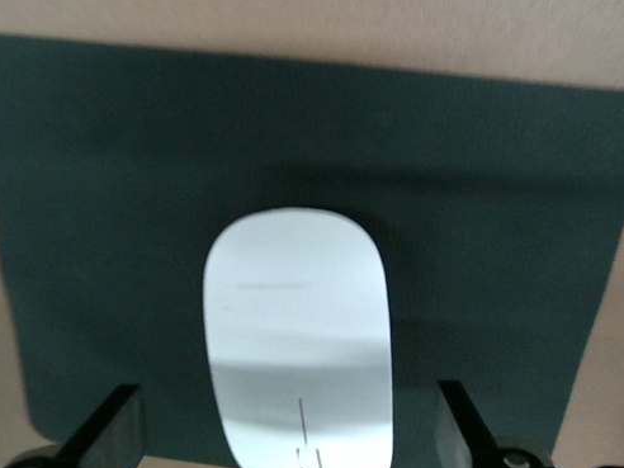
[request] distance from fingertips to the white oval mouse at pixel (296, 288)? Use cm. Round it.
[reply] around 4 centimeters
